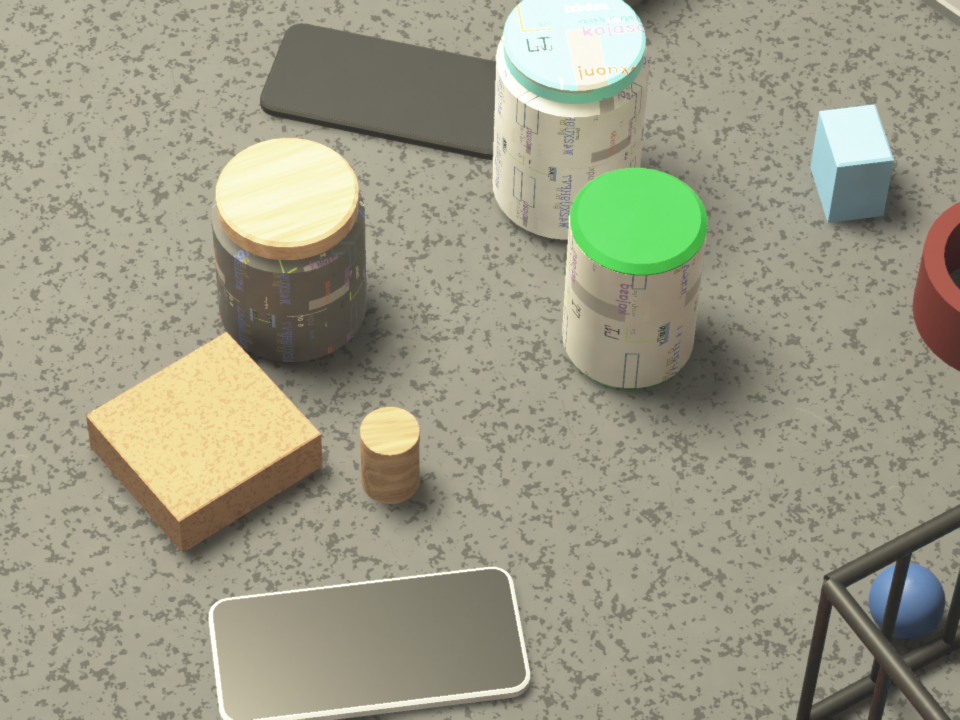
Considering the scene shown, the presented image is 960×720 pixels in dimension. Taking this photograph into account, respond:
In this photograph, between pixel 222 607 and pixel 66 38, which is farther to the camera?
pixel 66 38

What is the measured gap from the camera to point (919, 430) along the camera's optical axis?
1700 millimetres

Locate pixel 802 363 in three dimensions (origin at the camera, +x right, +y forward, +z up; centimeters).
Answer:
(18.1, 172.7, -0.2)

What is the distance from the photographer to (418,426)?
5.376 ft

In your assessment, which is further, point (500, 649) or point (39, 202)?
point (39, 202)

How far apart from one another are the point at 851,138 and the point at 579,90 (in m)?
0.181

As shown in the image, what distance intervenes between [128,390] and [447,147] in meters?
0.264

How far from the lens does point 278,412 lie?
5.450 feet

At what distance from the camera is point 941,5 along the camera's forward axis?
188.3 centimetres

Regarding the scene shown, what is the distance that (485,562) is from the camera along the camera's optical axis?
1643 millimetres

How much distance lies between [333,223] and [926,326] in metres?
0.343

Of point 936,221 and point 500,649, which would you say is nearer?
point 500,649

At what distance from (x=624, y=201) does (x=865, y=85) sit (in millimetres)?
266

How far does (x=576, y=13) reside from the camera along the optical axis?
170.5cm

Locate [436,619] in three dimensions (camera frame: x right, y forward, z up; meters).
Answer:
(-0.023, 1.611, -0.136)

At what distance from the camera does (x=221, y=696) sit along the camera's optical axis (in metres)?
1.581

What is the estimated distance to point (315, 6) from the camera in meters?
1.885

